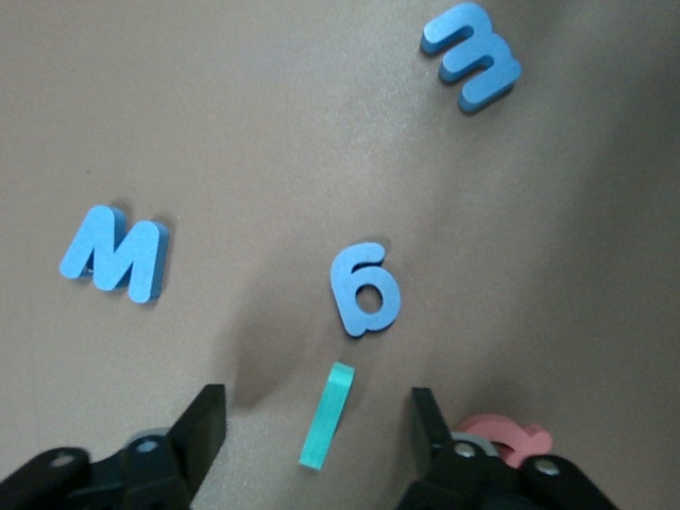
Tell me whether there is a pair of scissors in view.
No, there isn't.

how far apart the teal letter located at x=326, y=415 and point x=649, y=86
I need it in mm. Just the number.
171

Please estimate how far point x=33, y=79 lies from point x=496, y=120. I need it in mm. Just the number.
190

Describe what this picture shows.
Several blue, teal and pink letter- and number-shaped pieces lie scattered on a plain grey-beige surface, with two black gripper fingers at the bottom edge.

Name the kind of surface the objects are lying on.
A plain, smooth grey-beige surface

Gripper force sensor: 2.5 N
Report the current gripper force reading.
The gripper force sensor reads 2.5 N.

